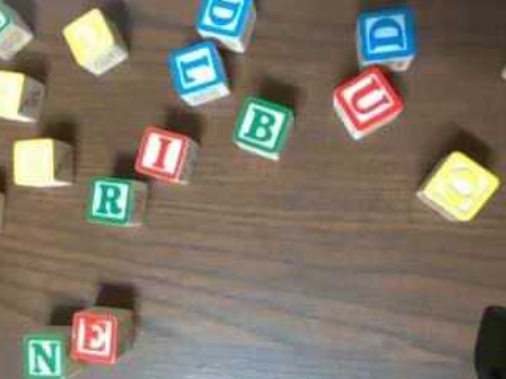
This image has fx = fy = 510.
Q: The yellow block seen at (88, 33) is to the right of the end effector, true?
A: Nope
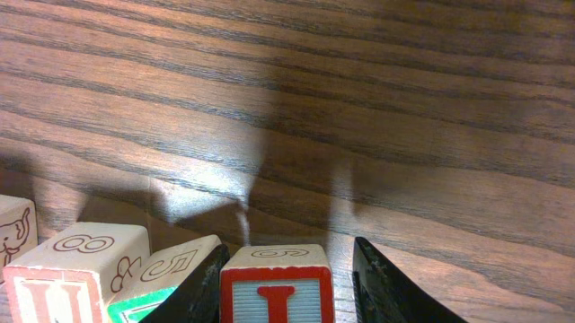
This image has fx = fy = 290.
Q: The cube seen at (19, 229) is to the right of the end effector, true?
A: Nope
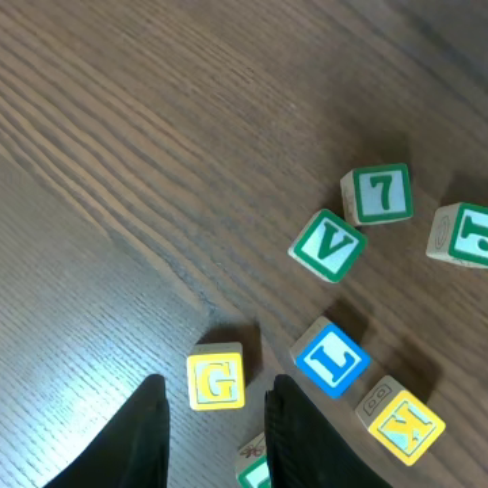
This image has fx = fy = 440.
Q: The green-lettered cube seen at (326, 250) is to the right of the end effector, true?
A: Yep
